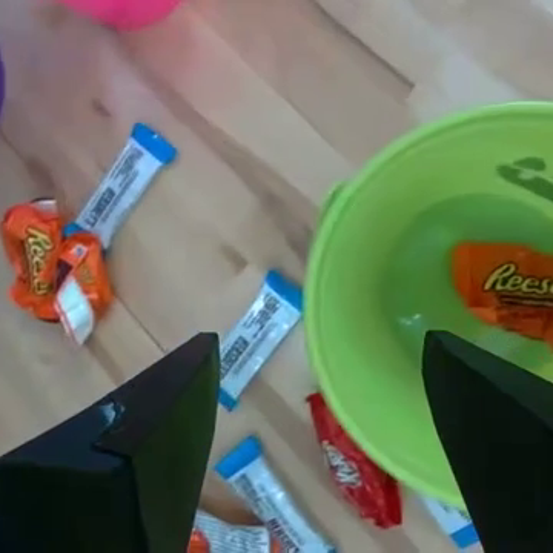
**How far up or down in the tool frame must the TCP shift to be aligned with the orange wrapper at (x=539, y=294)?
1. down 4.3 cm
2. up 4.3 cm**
1

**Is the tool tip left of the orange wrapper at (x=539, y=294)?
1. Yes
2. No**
1

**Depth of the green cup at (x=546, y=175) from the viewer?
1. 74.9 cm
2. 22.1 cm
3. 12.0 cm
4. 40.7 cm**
2

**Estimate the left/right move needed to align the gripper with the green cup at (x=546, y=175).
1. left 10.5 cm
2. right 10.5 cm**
2

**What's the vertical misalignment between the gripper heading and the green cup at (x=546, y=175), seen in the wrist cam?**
up 1.9 cm

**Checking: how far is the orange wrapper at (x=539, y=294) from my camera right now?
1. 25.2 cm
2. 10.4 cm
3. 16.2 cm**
1

